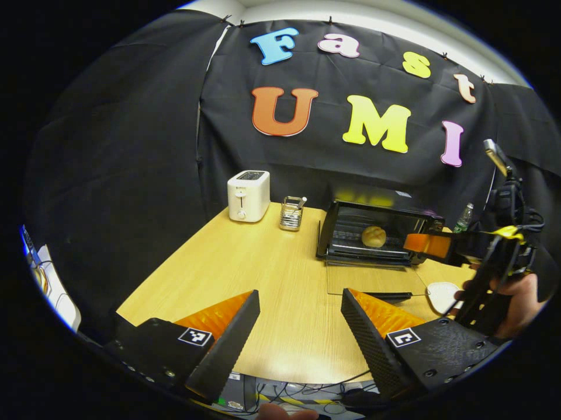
Estimate how far from the lens the bun @ (373, 236) is. Round it.
47 cm
Please tell me the depth of the worktop @ (260, 274) as seen from the camera. Round it.
43 cm
For the spot at pixel (232, 144) and the spot at pixel (196, 256), how much farther from the camera is the first? Round it.
37 cm
depth of the spot at pixel (391, 310)
Round it.
9 cm
Measure the straight-line distance from the spot at pixel (196, 256) to the bun @ (373, 236). Round it.
49 cm
If you measured from the camera, would the spot at pixel (211, 209) or the spot at pixel (309, 77) be closer?
the spot at pixel (309, 77)
So how far away from us is the spot at pixel (233, 210) in this picture? Round it.
64 cm
